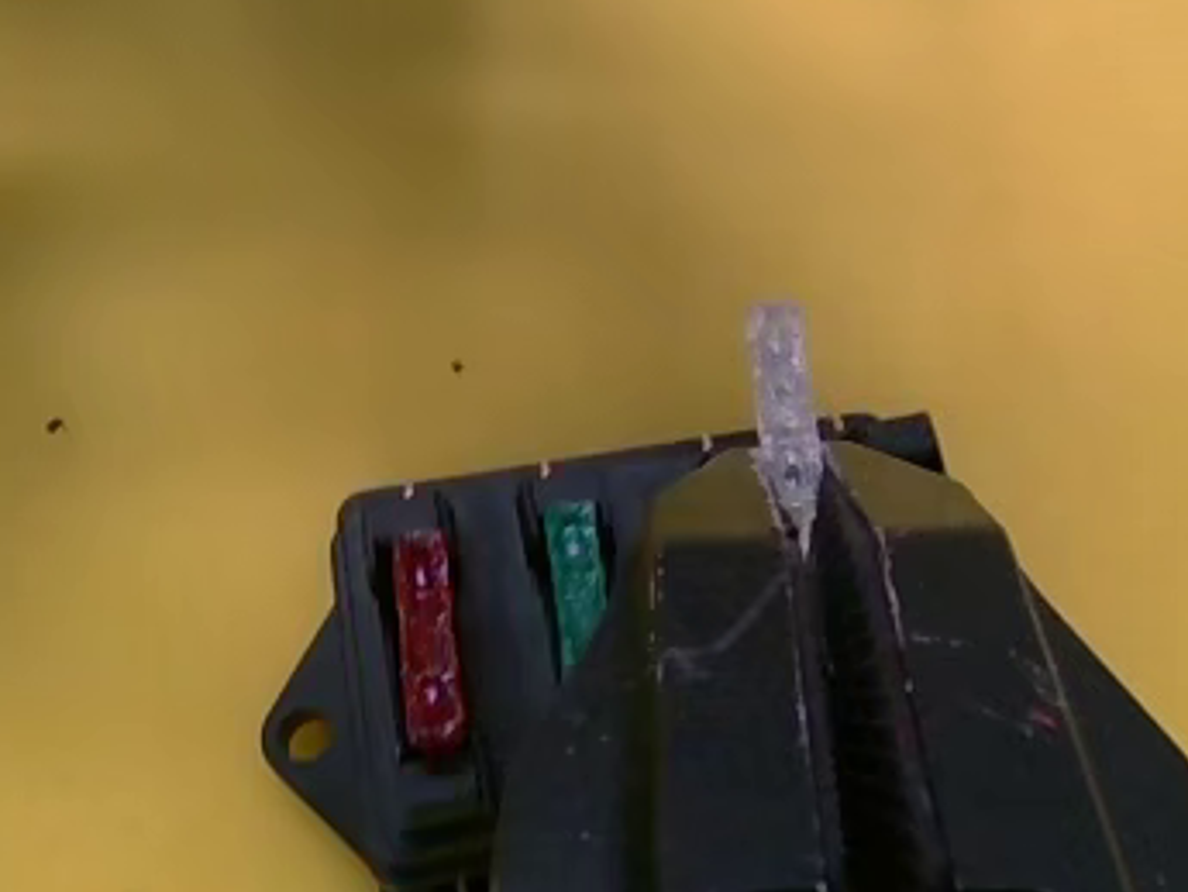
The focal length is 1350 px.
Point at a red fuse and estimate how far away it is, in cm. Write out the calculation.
Location: (435, 700)
Endpoints: (422, 534), (438, 754)
Size in the image = √((438 − 422)² + (754 − 534)²) = 221 px
Physical size ≈ 2.2 cm
Depth = focal length × physical size ÷ size in the image = 1350 × 2.2 ÷ 221 = 13.4 cm
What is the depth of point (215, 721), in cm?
15.4
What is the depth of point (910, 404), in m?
0.181
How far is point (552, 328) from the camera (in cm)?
18.1
